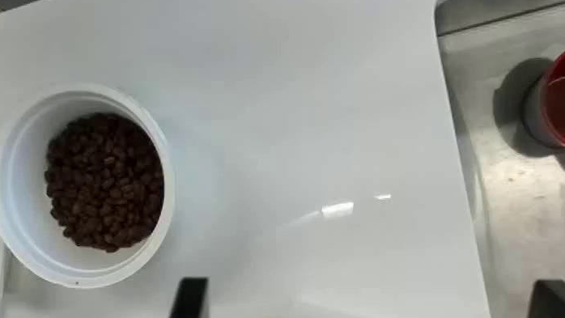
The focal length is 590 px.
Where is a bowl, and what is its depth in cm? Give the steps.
Location: (75, 267)
Edge pixels: (81, 83), (81, 288)
Span in the image = 288 − 83 = 205 px
Actual span ≈ 15.1 cm
Distance = focal length × actual span / span in the image = 590 × 15.1 / 205 = 43.5 cm
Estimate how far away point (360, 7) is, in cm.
43.6
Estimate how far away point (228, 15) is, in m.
0.460
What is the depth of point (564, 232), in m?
0.569
